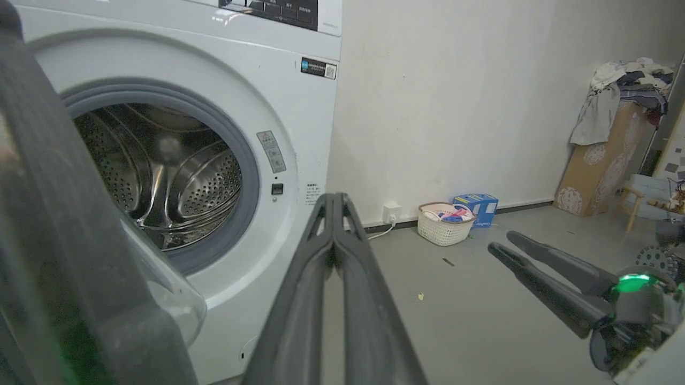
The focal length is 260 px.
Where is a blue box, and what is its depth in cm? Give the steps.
Pixel: (481, 202)
Opposite edges: (475, 194), (475, 226)
Span in pixels = 226 - 194 = 32 px
Physical span ~ 20.0 cm
Depth = focal length * physical span / span in pixels = 260 * 20.0 / 32 = 162.5 cm
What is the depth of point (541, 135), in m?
1.765
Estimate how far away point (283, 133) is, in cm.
45.5
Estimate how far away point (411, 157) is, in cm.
132.1
